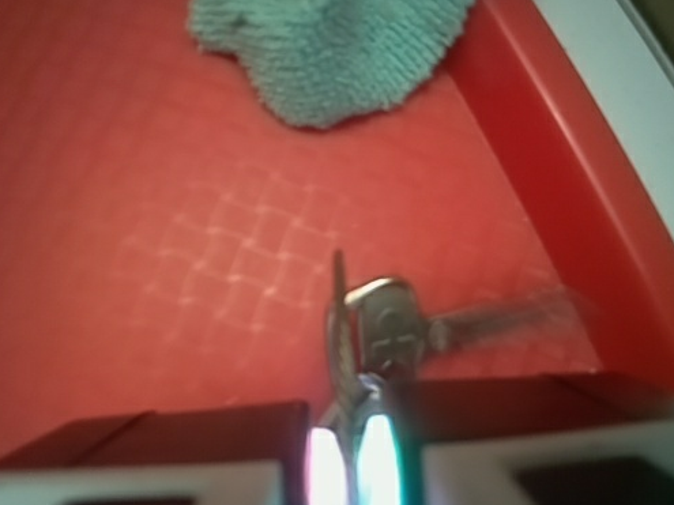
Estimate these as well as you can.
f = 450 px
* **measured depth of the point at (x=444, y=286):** 97 mm
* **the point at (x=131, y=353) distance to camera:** 94 mm
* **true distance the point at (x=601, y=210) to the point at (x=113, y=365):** 104 mm
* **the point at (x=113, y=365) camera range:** 93 mm
